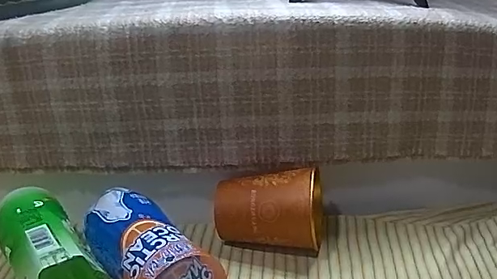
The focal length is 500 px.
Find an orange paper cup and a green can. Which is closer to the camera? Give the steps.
Orange paper cup: pixel (274, 209), depth ≈ 40.0 cm
Green can: pixel (40, 246), depth ≈ 34.5 cm
Comparison: 34.5 < 40.0
Closer: green can
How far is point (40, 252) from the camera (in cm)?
33.9
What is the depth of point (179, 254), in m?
0.32
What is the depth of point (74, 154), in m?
0.44
